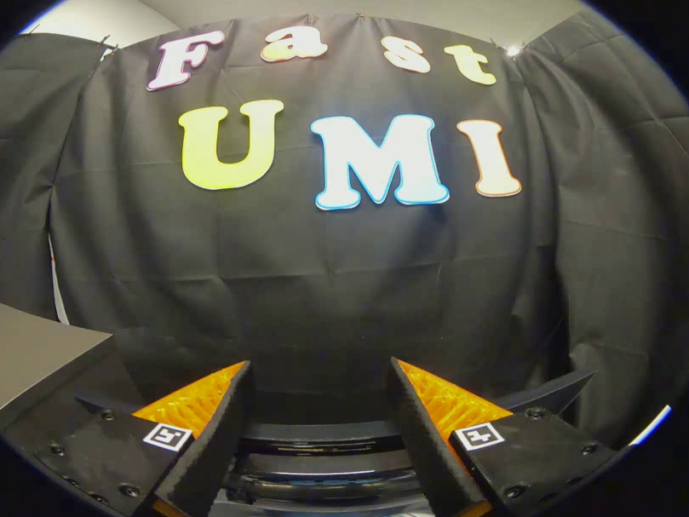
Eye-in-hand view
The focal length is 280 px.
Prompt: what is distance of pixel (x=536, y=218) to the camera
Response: 0.74 m.

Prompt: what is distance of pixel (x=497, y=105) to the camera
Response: 0.73 m.

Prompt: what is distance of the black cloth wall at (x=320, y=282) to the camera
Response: 0.71 m.

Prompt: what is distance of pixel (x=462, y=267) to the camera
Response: 0.73 m.

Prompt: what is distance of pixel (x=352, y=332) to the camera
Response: 0.72 m.

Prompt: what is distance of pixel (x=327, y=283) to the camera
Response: 0.71 m.

